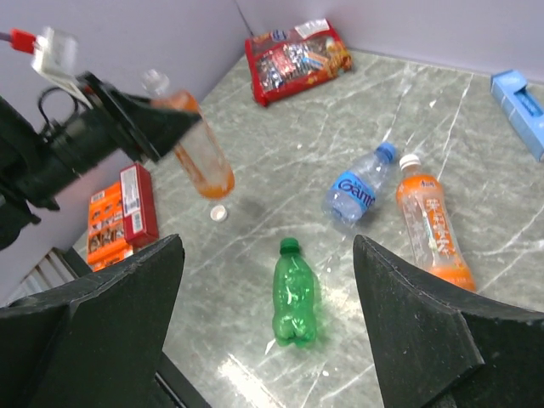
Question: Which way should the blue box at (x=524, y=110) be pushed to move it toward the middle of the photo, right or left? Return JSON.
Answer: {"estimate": "left"}

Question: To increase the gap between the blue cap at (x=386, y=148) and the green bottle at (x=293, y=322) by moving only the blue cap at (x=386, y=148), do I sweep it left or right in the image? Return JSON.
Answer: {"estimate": "right"}

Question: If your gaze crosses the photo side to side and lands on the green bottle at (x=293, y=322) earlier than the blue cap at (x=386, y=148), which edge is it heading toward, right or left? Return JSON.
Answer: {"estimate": "right"}

